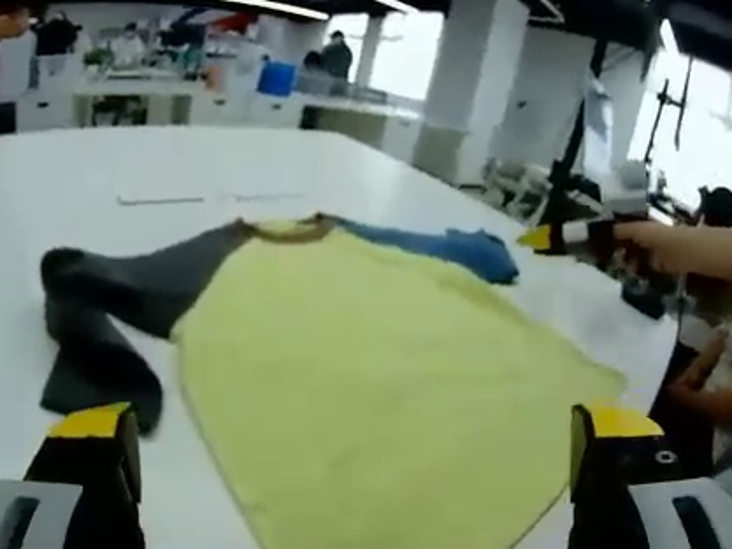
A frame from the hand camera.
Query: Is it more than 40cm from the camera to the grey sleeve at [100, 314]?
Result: no
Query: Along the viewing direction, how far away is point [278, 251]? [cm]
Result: 40.7cm
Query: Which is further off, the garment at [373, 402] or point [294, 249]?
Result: point [294, 249]
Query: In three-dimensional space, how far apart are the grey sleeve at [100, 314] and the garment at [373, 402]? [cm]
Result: 21.9cm
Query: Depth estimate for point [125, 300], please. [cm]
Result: 25.7cm
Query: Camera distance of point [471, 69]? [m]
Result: 3.809m
